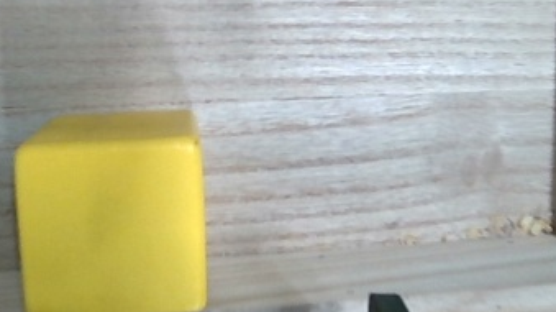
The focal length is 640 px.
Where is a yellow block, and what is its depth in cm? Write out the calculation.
Location: (110, 183)
Endpoints: (19, 221), (204, 211)
Apparent size = √((204 - 19)² + (221 - 211)²) = 185 px
Real size ≈ 4.8 cm
Depth = focal length · real size / apparent size = 640 · 4.8 / 185 = 16.6 cm
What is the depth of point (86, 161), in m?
0.165
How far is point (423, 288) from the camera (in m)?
0.198
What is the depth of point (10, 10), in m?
0.209
